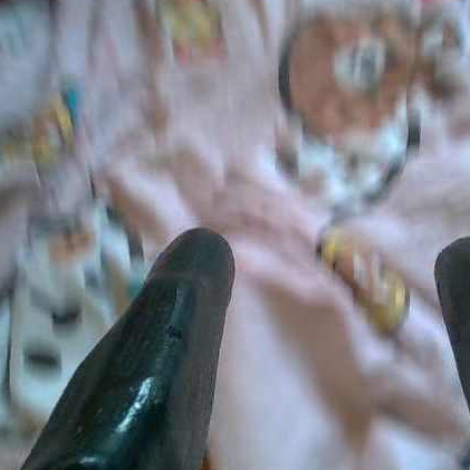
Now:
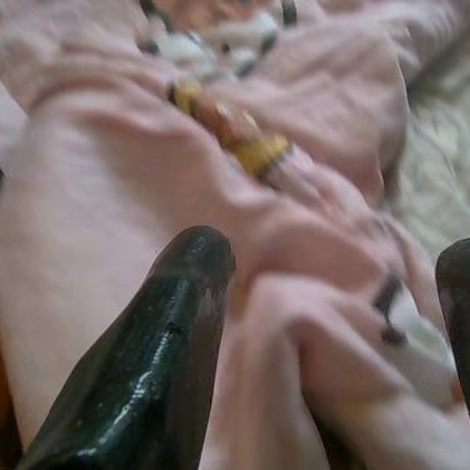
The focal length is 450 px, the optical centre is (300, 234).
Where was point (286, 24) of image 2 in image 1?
[410, 144]
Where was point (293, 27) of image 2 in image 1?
[416, 150]
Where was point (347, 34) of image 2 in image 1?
[466, 174]
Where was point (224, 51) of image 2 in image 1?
[352, 166]
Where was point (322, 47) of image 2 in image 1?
[441, 187]
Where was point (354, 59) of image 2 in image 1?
[469, 207]
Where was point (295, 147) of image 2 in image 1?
[411, 296]
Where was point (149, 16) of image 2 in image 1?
[288, 117]
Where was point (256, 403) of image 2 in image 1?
out of view
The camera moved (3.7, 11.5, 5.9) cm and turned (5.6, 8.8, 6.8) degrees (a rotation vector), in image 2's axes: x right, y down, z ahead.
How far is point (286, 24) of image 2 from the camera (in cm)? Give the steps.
Match in image 1: (410, 144)
Lens distortion: small
Corrected for the turn = (410, 144) rotated by (-5.6, -8.8, -6.8) degrees = (330, 183)
Disparity in y = 183 - 24 = 159 px
Pixels from centre = 183 - 234 = -51 px
Depth = (focal length * move down - pixels from centre * move ahead) / disparity = (450 * 11.5 - (-51) * 5.9) / 159 = (5175 - (-300.9)) / 159 = 5475.9 / 159 = 34.4 cm
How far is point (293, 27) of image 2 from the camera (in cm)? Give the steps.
Match in image 1: (416, 150)
Lens distortion: small
Corrected for the turn = (416, 150) rotated by (-5.6, -8.8, -6.8) degrees = (336, 188)
Disparity in y = 188 - 27 = 161 px
Pixels from centre = 188 - 234 = -46 px
Depth = (focal length * move down - pixels from centre * move ahead) / disparity = (450 * 11.5 - (-46) * 5.9) / 161 = (5175 - (-271.4)) / 161 = 5446.4 / 161 = 33.8 cm
